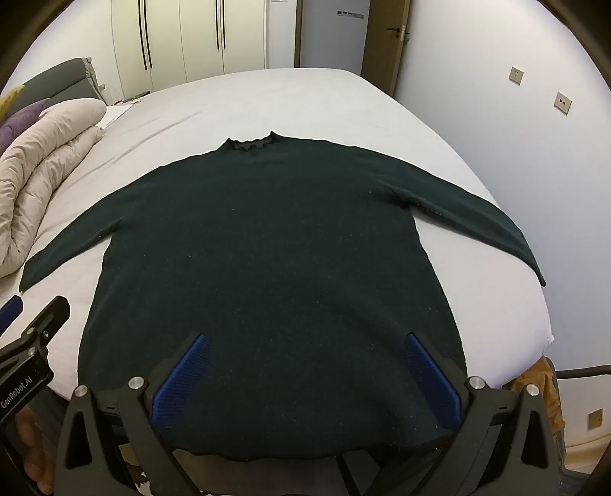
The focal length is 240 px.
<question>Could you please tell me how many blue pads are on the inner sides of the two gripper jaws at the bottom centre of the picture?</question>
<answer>Two blue pads.</answer>
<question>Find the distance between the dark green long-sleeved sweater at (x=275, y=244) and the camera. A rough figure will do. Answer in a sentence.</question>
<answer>Its depth is about 0.28 m.</answer>
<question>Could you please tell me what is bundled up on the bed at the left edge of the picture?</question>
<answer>It is a pale, puffy duvet.</answer>
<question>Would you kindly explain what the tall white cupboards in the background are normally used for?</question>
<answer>They are normally used for storing clothes and other household items.</answer>
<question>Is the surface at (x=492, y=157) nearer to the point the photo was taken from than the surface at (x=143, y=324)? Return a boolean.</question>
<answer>False</answer>
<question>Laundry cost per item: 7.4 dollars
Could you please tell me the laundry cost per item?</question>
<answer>7.4 dollars.</answer>
